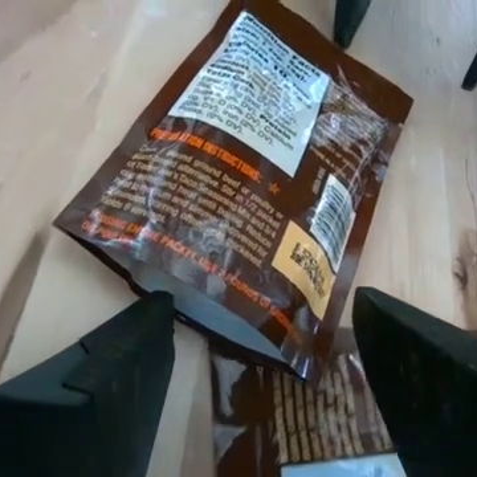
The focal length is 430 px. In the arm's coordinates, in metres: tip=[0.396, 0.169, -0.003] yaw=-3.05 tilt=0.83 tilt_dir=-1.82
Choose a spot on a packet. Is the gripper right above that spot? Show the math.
Packet: at (241, 172)
Where the gripper would land: (268, 309)
Gap right in the image ≈ -0.012 m
Gap up in the image ≈ 0.031 m
Image right, in the arm's axes = (cos(yaw), sin(yaw)) = (cos(-3.05), sin(-3.05)) = (-0.996, -0.091)
Image up, in the arm's axes = (-sin(yaw), cos(yaw)) = (0.091, -0.996)
Move = gap right × image right + gap up × image up = -0.012 × (-0.996, -0.091) + 0.031 × (0.091, -0.996) = (0.015, -0.030) m
Goal = tip + move = (0.396, 0.169) + (0.015, -0.030) = (0.411, 0.139) m
Distance to move = √(0.015² + (-0.030)²) = 0.034 m
Lined up (within 0.02 m)? 0.034 ≥ 0.02, so no
